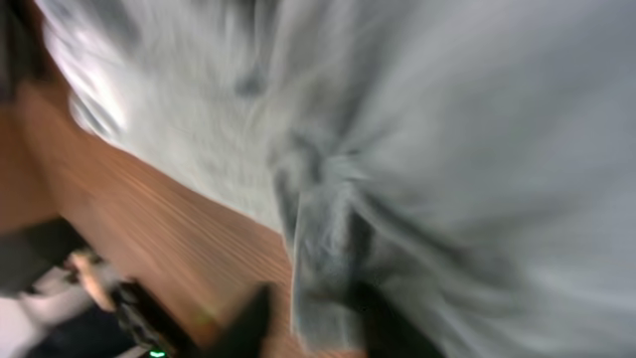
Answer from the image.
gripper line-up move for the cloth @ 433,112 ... 32 millimetres to the right; 51 millimetres up
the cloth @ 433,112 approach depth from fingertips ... 13 millimetres
